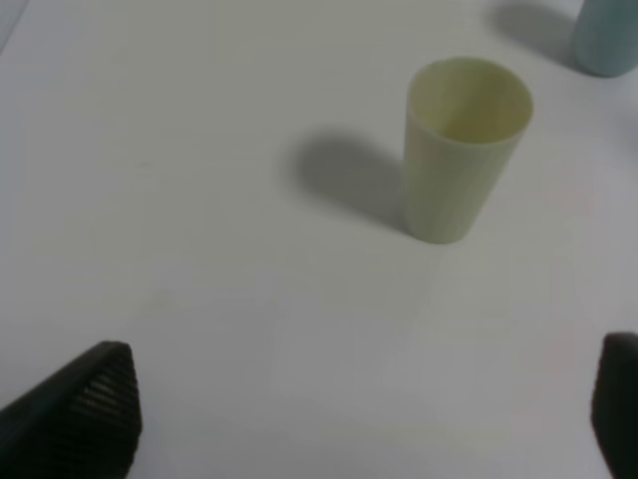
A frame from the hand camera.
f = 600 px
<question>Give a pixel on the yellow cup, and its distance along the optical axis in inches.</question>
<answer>(464, 145), 11.4 inches</answer>
